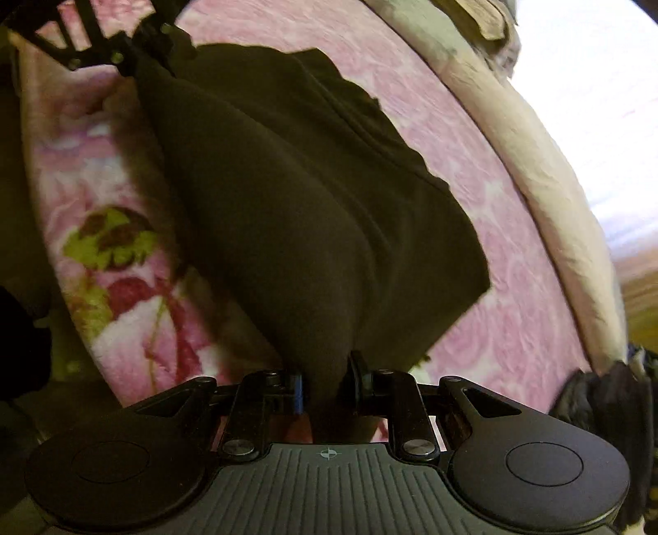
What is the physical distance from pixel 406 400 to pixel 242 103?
193 mm

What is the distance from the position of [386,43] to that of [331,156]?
486 millimetres

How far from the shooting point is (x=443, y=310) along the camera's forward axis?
0.191 metres

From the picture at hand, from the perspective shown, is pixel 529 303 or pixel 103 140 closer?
pixel 103 140

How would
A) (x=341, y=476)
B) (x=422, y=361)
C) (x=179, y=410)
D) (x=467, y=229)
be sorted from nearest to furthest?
(x=341, y=476) → (x=179, y=410) → (x=467, y=229) → (x=422, y=361)

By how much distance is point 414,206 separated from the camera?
7.68 inches

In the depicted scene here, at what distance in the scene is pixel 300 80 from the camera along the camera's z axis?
203mm

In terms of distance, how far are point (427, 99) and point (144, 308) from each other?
0.536 metres

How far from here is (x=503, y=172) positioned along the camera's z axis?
1.778ft

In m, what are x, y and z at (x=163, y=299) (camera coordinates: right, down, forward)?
(-0.091, 0.008, 0.156)

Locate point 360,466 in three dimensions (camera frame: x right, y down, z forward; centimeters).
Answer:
(0.7, 3.5, 5.4)

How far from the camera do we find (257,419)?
0.068 meters

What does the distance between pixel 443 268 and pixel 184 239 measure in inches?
6.49

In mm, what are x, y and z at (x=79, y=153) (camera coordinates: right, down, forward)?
(-164, -87, 143)

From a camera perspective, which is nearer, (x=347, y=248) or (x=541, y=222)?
(x=347, y=248)

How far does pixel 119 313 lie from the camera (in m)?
0.140

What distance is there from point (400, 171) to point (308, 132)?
0.228 feet

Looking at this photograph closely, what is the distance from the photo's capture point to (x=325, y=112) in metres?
0.202

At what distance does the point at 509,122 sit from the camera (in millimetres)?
518

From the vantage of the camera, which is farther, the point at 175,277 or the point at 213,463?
the point at 175,277

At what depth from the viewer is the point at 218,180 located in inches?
5.02

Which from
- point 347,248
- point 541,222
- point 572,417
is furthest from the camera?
point 541,222

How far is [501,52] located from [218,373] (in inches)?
37.19
